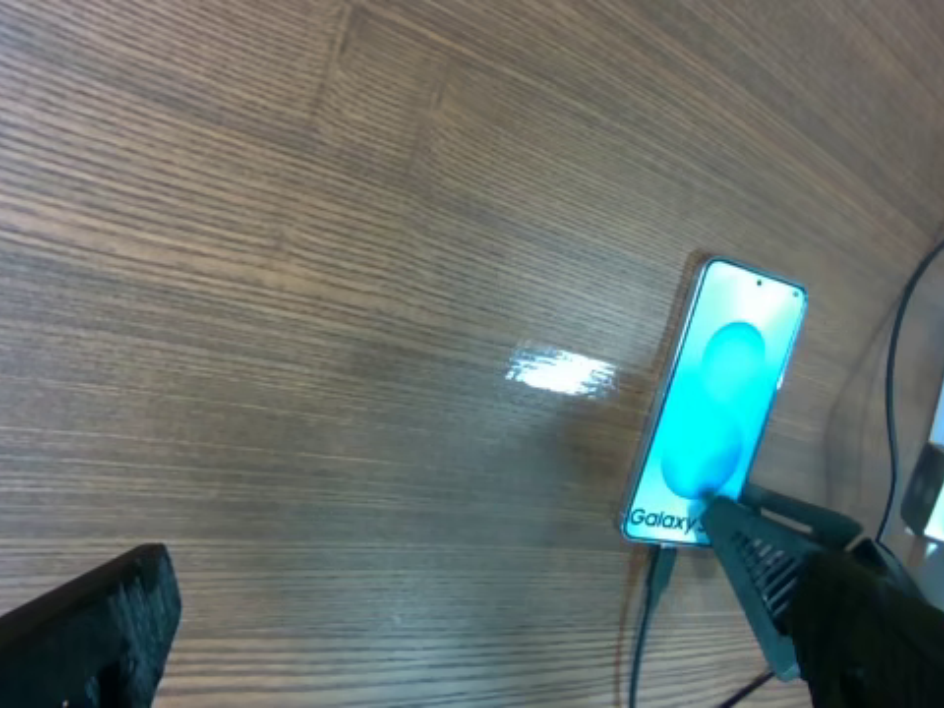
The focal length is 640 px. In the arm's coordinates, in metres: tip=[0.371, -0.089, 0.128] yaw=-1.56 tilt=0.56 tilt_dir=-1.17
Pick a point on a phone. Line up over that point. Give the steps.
Phone: pixel (744, 311)
Where the gripper would land: (276, 361)
Error right in the image ~ 0.224 m
Error up in the image ~ 0.000 m
Image right, in the arm's axes = (cos(yaw), sin(yaw)) = (cos(-1.56), sin(-1.56)) = (0.011, -1.000)
Image up, in the arm's axes = (-sin(yaw), cos(yaw)) = (1.000, 0.011)
Move = error right * image right + error up * image up = 0.224 * (0.011, -1.000) + 0.000 * (1.000, 0.011) = (0.002, -0.224) m
Goal = tip + move = (0.371, -0.089) + (0.002, -0.224) = (0.373, -0.313) m
Distance to move = sqrt(0.002**2 + (-0.224)**2) = 0.224 m
Lined up before moving (within 0.02 m)? 0.224 >= 0.02, so no
